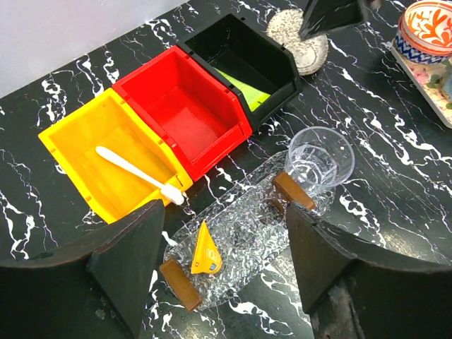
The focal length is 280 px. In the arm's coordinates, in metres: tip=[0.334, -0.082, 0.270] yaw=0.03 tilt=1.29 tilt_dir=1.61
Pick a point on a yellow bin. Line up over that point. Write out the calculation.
Yellow bin: at (106, 123)
Going straight down, the gripper lands at: (225, 254)
Gap right in the image: about -0.193 m
Gap up in the image: about 0.203 m
Image right, in the arm's axes = (cos(yaw), sin(yaw)) = (cos(0.03), sin(0.03)) = (1.000, 0.030)
Image up, in the arm's axes = (-sin(yaw), cos(yaw)) = (-0.030, 1.000)
Move = gap right * image right + gap up * image up = -0.193 * (1.000, 0.030) + 0.203 * (-0.030, 1.000) = (-0.199, 0.197) m
Target = tip + move = (0.334, -0.082) + (-0.199, 0.197) = (0.135, 0.115) m
Distance to move = sqrt((-0.199)^2 + 0.197^2) = 0.280 m
Lined up before the move (within 0.02 m)? 0.280 >= 0.02, so no
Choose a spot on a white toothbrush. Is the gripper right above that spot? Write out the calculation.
White toothbrush: at (168, 190)
Going straight down, the gripper lands at: (225, 254)
Gap right in the image: about -0.078 m
Gap up in the image: about 0.082 m
Image right, in the arm's axes = (cos(yaw), sin(yaw)) = (cos(0.03), sin(0.03)) = (1.000, 0.030)
Image up, in the arm's axes = (-sin(yaw), cos(yaw)) = (-0.030, 1.000)
Move = gap right * image right + gap up * image up = -0.078 * (1.000, 0.030) + 0.082 * (-0.030, 1.000) = (-0.080, 0.080) m
Target = tip + move = (0.334, -0.082) + (-0.080, 0.080) = (0.254, -0.002) m
Distance to move = sqrt((-0.080)^2 + 0.080^2) = 0.113 m
Lined up (within 0.02 m)? 0.113 >= 0.02, so no
